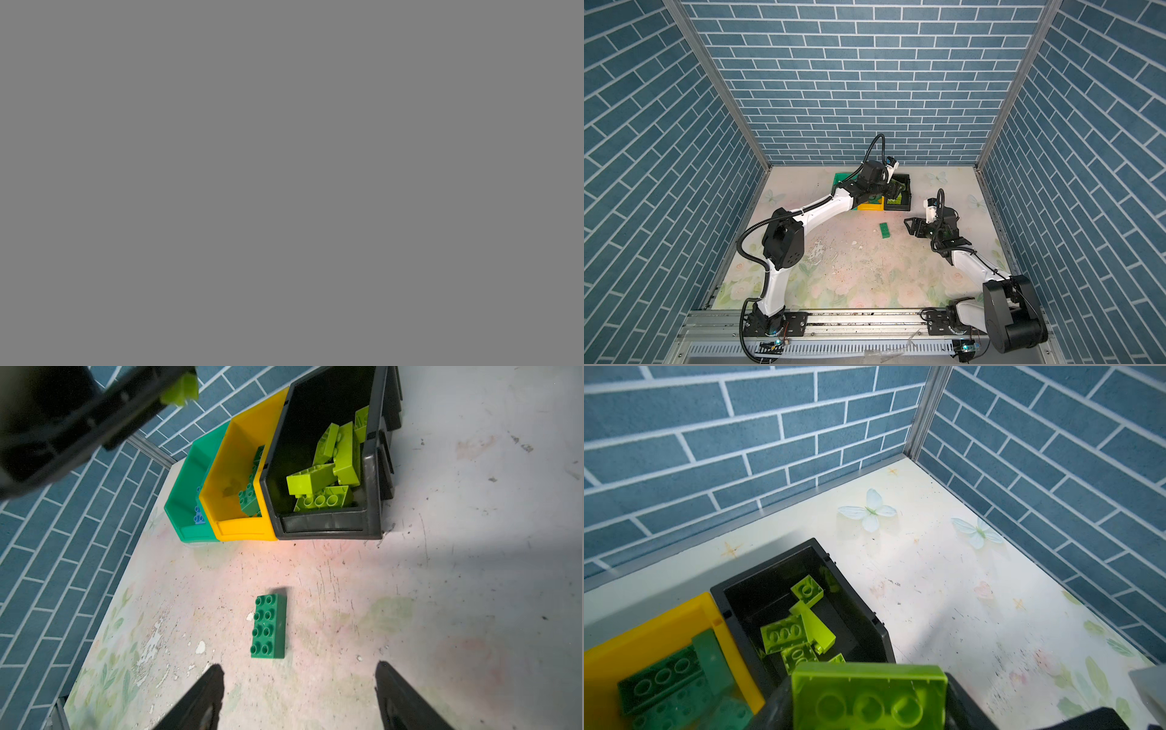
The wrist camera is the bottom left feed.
The TCP must translate sideways to align with the dark green brick at column 268, row 625, by three centimetres to the left.
The approach-axis offset between the TCP and the black bin at column 324, row 524 is fourteen centimetres.
From the end effector fingertips to the yellow bin at column 242, row 530 it is twenty-two centimetres.
The axial distance from the jaws to the dark green brick at column 268, row 625 is eleven centimetres.
